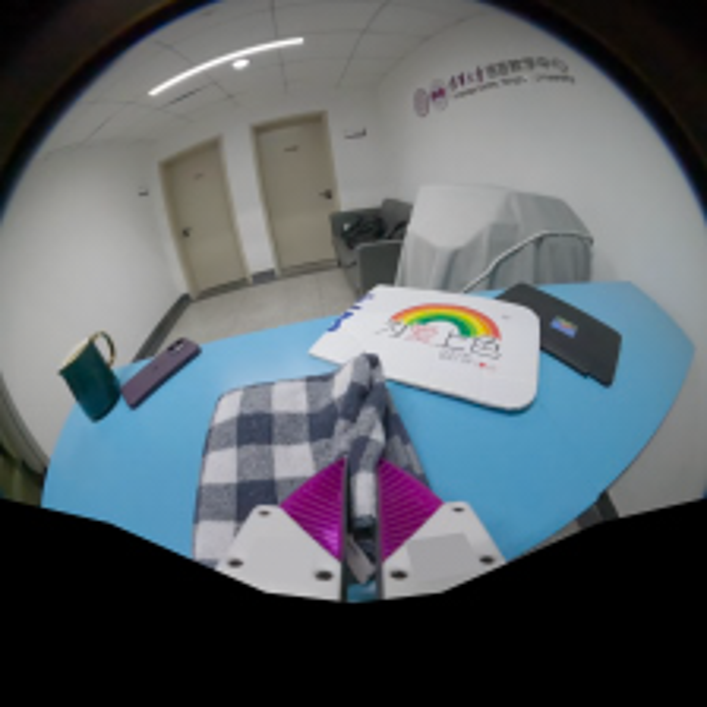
| point column 361, row 260 range from camera | 5.3ft. |
| point column 329, row 143 camera distance | 8.7ft. |
| range to point column 263, row 326 | 7.8ft. |
| point column 452, row 165 range from camera | 5.2ft. |
| point column 301, row 241 vs point column 288, row 314 closest | Point column 288, row 314. |
